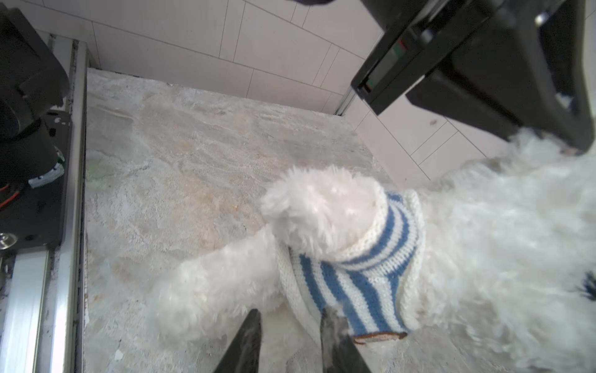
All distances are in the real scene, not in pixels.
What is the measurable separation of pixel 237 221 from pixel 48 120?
283 millimetres

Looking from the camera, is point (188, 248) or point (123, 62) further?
point (123, 62)

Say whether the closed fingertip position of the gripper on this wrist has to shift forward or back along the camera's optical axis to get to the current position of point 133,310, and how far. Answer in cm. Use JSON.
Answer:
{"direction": "forward", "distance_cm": 12.8}

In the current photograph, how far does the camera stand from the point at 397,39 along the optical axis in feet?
0.33

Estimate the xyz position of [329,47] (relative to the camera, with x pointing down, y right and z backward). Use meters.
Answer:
(-0.424, 0.127, -0.623)

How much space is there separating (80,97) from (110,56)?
164mm

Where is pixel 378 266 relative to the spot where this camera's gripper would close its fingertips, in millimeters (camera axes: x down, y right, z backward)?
(-23, 42, 0)

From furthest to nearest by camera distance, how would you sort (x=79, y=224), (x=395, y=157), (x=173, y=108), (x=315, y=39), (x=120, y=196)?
(x=395, y=157), (x=315, y=39), (x=173, y=108), (x=120, y=196), (x=79, y=224)

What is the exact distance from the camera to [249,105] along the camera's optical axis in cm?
54.3

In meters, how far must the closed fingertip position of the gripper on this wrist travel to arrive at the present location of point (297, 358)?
0.21

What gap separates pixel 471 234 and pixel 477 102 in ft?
0.19

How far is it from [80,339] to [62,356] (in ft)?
0.05

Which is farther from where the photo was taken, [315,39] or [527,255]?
[315,39]

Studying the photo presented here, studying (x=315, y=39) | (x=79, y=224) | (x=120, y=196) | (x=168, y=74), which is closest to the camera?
(x=79, y=224)

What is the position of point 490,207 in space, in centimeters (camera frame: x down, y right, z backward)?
(0.3, 9.7, -10.0)

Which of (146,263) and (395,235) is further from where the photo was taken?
(146,263)

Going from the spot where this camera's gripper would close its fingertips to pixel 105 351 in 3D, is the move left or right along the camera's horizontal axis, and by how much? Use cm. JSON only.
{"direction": "left", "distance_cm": 17.0}

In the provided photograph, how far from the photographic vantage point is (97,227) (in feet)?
0.82

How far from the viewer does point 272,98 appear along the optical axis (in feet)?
2.21

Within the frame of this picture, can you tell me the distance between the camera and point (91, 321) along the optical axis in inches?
8.06

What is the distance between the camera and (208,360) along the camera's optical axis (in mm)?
225

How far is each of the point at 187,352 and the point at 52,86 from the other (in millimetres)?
274

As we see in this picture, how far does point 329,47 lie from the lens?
62.3 cm

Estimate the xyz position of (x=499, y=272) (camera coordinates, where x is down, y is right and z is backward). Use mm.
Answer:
(30, 95, -94)

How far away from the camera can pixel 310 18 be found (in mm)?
544

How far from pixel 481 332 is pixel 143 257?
1.009ft

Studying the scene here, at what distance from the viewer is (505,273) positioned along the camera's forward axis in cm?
9.3
